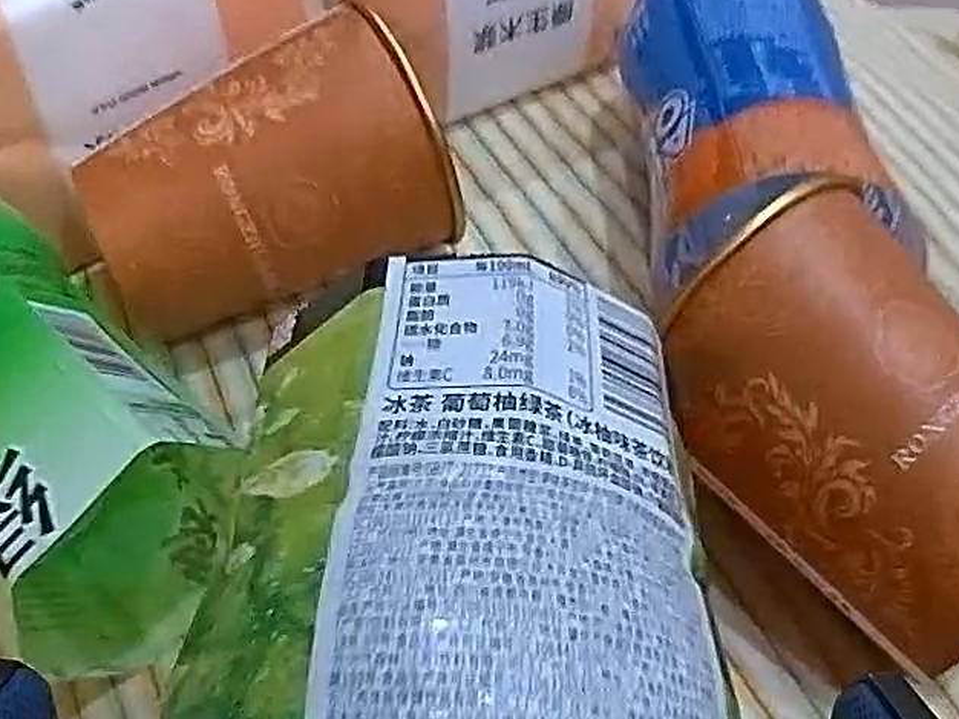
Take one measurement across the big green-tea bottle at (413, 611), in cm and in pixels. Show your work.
Real size ≈ 6.9 cm
Endpoints: (204, 600), (712, 627)
Size in the image = √((712 - 204)² + (627 - 600)²) = 509 px
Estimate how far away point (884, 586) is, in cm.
15.4
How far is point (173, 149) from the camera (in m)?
0.21
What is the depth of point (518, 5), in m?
0.28
